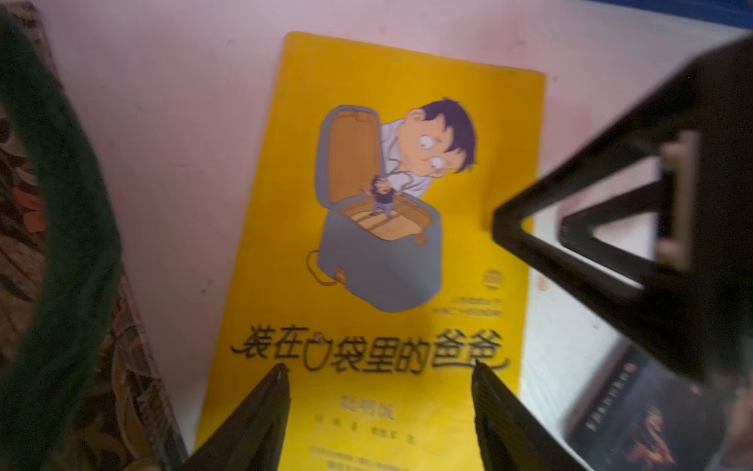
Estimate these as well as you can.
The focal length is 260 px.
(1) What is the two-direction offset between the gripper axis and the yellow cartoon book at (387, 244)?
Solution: right 0.5 centimeters, up 2.0 centimeters
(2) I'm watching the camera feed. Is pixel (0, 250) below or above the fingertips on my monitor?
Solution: above
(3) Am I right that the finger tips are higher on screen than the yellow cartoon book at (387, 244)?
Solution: no
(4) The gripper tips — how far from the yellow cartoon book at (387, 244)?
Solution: 6.2 centimeters
